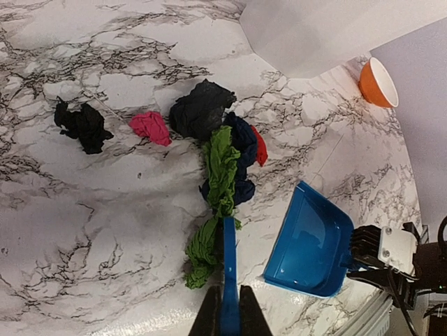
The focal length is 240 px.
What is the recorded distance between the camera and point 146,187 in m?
0.201

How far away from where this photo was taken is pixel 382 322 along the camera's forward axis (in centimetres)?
33.8

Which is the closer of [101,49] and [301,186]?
[101,49]

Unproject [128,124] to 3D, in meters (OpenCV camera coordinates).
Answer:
(-0.092, -0.045, 0.204)

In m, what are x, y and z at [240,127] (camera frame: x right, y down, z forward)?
(0.013, -0.046, 0.235)

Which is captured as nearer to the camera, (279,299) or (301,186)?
(279,299)

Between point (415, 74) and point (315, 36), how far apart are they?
53.6 centimetres

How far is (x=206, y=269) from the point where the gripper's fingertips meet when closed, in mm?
110

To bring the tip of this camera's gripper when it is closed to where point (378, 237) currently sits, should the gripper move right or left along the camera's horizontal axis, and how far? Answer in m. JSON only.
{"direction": "right", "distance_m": 0.150}

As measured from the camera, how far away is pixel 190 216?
0.214 meters

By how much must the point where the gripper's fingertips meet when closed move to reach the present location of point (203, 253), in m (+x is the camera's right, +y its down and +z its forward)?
(-0.021, 0.017, 0.102)

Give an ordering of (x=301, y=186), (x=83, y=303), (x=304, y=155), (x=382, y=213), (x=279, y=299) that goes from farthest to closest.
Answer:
1. (x=382, y=213)
2. (x=304, y=155)
3. (x=301, y=186)
4. (x=279, y=299)
5. (x=83, y=303)

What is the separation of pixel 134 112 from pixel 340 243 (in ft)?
1.001

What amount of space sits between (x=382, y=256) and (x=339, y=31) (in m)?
0.240

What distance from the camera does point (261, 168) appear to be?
26.2cm

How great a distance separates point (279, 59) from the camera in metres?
0.293

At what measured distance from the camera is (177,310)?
7.40 inches

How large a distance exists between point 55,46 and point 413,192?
0.768 m

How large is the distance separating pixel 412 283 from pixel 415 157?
526 mm

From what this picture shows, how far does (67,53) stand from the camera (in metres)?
0.183

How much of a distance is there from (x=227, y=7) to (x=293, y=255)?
1.180ft

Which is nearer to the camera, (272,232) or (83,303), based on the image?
(83,303)

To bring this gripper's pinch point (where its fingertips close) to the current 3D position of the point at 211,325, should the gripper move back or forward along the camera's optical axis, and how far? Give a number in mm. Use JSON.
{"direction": "back", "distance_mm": 29}

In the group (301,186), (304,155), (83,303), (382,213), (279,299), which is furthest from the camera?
(382,213)

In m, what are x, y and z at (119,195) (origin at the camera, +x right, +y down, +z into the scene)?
(-0.093, 0.019, 0.188)

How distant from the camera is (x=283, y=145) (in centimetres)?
28.7

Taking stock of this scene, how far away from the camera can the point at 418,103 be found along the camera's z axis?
0.511m
